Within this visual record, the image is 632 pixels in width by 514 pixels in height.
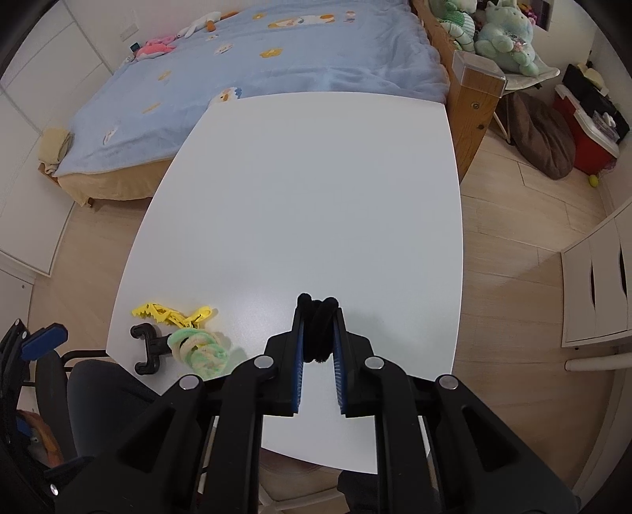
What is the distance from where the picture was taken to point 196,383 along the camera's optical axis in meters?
0.064

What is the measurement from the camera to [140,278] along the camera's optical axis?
0.215 m

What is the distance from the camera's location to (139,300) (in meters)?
0.207

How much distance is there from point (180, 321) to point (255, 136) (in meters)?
0.214

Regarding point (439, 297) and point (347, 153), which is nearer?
point (439, 297)

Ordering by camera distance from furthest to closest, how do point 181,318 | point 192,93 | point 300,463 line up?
point 192,93, point 181,318, point 300,463

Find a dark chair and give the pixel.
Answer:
(99, 392)

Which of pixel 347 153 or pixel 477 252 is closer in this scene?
pixel 347 153

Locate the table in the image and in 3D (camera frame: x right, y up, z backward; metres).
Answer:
(316, 198), at (0.001, 0.051, -0.209)

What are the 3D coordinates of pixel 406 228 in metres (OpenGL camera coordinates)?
(0.073, 0.022, -0.186)

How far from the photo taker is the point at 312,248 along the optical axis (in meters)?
0.193

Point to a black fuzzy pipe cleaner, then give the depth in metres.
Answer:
(318, 328), 0.112 metres

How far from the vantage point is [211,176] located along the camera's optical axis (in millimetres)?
243

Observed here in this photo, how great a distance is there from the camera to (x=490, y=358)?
0.517 metres

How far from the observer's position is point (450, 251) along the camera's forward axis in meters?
0.173

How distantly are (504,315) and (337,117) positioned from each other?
2.300ft

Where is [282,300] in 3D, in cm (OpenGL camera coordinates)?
(-2.5, -3.4, -18.3)

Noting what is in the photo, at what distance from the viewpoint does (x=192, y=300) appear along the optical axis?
196mm

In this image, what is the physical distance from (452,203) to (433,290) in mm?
81

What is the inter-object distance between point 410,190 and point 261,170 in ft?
0.478
